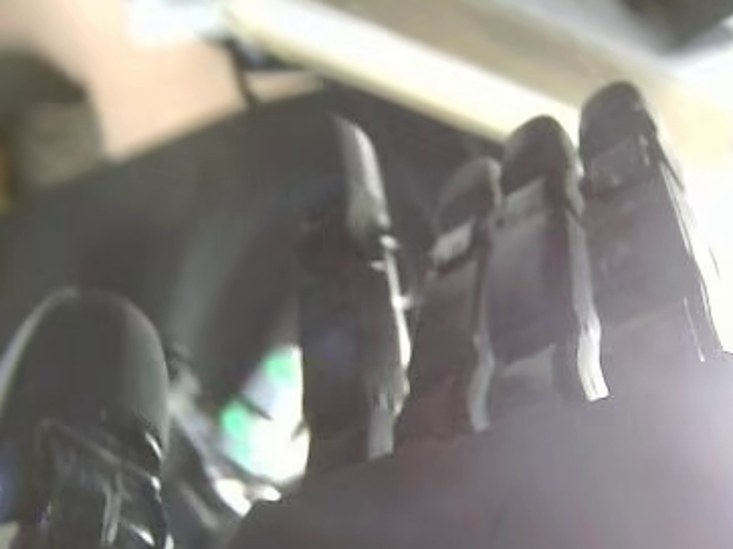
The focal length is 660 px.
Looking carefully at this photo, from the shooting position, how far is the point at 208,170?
951mm

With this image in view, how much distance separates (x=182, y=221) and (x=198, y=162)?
0.08 m

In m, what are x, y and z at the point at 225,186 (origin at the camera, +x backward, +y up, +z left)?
(-0.950, 0.120, 0.197)

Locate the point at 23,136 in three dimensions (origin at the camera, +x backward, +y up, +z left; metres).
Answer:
(-2.164, 0.429, 1.079)

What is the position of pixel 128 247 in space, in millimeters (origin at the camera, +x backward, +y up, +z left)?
(-930, 36, 328)

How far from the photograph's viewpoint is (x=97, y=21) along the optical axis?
1.78 meters

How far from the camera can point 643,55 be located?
8.33 inches

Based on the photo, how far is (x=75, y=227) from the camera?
3.058 ft

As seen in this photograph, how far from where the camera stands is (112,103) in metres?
2.31

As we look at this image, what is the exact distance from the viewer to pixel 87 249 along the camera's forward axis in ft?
3.04

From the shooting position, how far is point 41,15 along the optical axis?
163.9 cm

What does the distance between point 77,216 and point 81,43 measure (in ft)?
3.69

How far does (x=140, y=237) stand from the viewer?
0.93 metres

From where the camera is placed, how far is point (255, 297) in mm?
924
